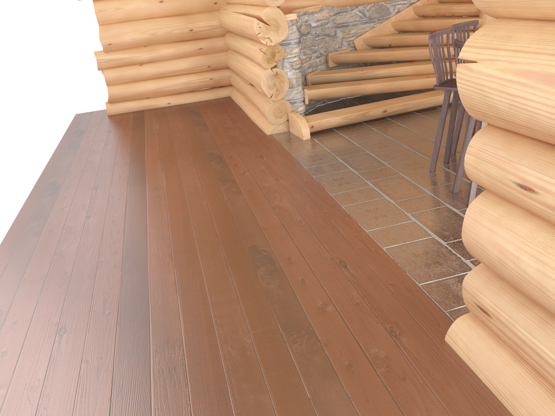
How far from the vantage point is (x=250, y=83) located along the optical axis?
7.29 meters

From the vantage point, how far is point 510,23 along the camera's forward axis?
1992 millimetres

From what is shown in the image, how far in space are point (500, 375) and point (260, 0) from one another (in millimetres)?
5194

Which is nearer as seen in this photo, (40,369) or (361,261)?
(40,369)

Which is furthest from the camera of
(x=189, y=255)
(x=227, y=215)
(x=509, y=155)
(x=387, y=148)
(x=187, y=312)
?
(x=387, y=148)

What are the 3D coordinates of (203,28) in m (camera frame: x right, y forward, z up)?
(-1.34, 8.69, 3.24)

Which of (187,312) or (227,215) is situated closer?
(187,312)

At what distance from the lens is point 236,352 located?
108 inches

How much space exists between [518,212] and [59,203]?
15.0 feet

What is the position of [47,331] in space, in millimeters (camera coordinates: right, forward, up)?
(-1490, 3120, -800)

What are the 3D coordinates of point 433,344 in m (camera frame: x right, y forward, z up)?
(0.85, 2.63, -0.75)

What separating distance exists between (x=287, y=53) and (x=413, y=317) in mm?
4427

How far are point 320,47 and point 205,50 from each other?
8.06ft

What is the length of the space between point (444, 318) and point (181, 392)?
60.6 inches

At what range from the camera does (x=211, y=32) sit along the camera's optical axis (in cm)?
878

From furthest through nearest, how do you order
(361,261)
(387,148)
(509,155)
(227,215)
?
(387,148), (227,215), (361,261), (509,155)

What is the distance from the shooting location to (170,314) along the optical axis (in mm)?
3140

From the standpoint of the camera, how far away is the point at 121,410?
2.45 metres

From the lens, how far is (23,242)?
4.38m

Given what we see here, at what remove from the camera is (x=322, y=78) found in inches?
286

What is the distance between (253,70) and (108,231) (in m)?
3.46

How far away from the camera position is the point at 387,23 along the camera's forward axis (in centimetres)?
775

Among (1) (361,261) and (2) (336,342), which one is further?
(1) (361,261)
